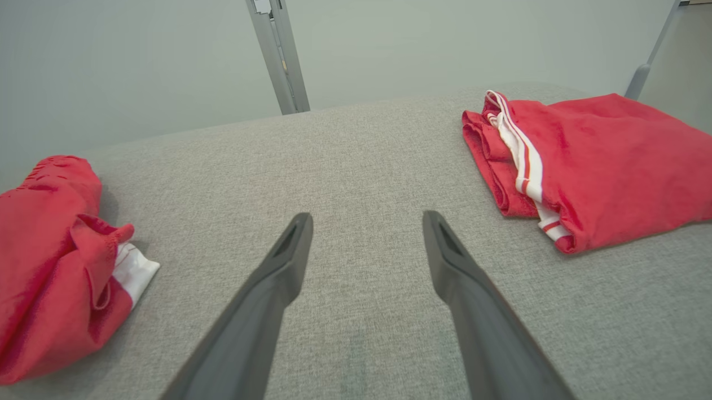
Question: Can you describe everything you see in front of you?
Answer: Two pieces of red cloth with white parts lie on a grey fabric-like surface, one at the left edge and one on the right. Two dark gripper fingers reach in from the bottom with nothing between them. Behind is a pale grey panel with a metal post in front of it.

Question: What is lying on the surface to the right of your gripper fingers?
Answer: A folded red cloth with white striped trim

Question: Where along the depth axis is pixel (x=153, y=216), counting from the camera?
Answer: Approx. 9.6 in.

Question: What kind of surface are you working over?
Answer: A grey, fabric-like surface

